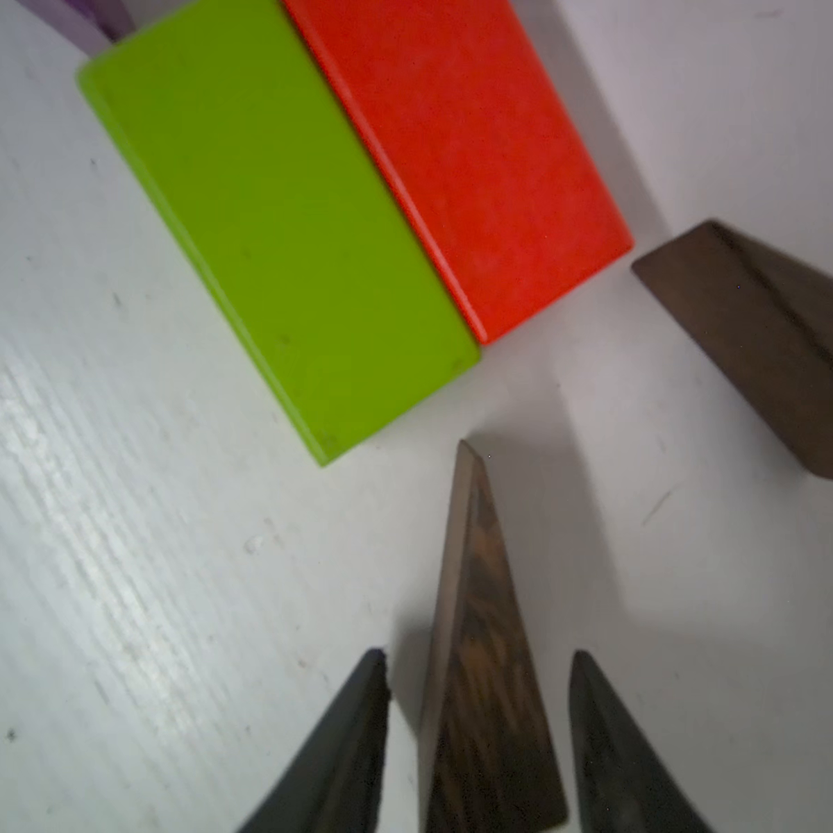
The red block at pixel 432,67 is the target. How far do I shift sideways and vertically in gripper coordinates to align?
0.6cm left and 9.9cm up
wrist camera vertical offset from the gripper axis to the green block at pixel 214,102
9.5cm up
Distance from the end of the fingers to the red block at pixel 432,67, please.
around 10.2cm
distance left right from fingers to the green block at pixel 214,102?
3.6cm left
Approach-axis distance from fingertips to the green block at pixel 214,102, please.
around 1.4cm
